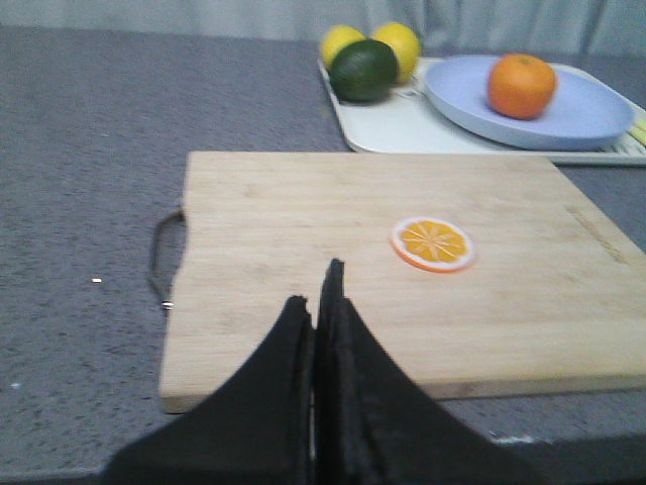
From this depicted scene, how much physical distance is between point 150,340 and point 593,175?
414 mm

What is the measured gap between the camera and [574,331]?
11.48 inches

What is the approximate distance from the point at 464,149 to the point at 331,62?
7.24 inches

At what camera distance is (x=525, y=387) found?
0.868 ft

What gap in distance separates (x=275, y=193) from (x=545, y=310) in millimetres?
204

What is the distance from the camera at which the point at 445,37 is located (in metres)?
0.78

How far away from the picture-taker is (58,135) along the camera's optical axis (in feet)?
1.49

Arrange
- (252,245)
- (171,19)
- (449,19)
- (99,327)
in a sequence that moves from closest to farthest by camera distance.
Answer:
(99,327)
(252,245)
(171,19)
(449,19)

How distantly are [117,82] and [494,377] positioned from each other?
1.658 feet

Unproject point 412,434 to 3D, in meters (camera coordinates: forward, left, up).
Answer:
(0.065, -0.012, -0.028)

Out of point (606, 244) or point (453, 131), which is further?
point (453, 131)

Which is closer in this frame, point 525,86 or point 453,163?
point 453,163

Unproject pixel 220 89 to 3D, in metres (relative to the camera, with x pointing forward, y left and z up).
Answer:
(0.577, 0.120, 0.152)

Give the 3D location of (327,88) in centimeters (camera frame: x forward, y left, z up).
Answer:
(58.6, -0.5, 15.6)

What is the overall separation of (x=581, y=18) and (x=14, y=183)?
2.713 feet

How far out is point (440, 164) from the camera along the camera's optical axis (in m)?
0.44

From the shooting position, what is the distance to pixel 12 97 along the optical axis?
0.51 meters

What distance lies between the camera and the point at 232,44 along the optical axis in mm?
711

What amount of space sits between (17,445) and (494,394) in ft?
0.75

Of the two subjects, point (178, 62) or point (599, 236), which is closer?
point (599, 236)

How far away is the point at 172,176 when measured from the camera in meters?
0.41

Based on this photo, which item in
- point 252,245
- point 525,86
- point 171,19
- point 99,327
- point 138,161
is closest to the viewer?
point 99,327

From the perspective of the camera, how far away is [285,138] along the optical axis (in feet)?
1.60
